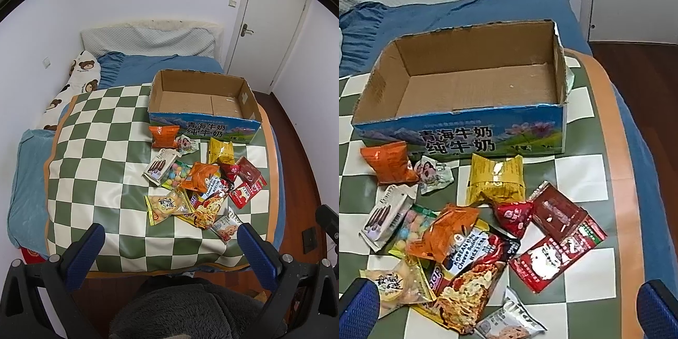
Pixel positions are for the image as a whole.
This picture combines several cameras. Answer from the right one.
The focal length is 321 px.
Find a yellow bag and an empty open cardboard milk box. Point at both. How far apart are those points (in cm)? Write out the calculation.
Yellow bag: at (497, 179), depth: about 46.3 cm
Empty open cardboard milk box: at (468, 142), depth: about 47.9 cm
Difference across the image: about 7.1 cm
Depth difference = 47.9 - 46.3 = 1.6 cm
Total distance = sqrt(difference across the image^2 + depth difference^2) = sqrt(7.1^2 + 1.6^2) = 7.3 cm
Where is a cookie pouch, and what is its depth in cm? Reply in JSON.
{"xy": [510, 328], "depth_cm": 38.2}
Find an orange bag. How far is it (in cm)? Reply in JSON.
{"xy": [391, 163], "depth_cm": 47.3}
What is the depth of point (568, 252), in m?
0.432
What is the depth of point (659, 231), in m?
0.472
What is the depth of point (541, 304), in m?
0.412
